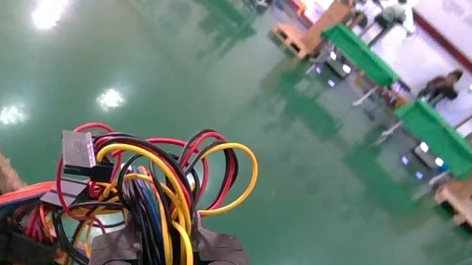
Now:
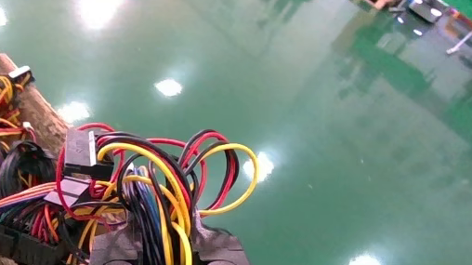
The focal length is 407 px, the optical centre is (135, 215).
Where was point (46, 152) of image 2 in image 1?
out of view
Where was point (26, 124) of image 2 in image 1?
out of view
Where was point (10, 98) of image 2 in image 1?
out of view
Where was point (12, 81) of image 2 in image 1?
out of view
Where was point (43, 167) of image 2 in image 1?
out of view
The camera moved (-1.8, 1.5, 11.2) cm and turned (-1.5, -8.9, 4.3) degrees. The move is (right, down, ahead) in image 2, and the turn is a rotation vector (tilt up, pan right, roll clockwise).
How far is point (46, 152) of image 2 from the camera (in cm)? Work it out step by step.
In image 1: out of view, so can't triangulate
Estimated depth ≈ 33.9 cm
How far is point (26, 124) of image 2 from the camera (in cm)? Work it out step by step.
In image 1: out of view, so can't triangulate
Estimated depth ≈ 36.6 cm
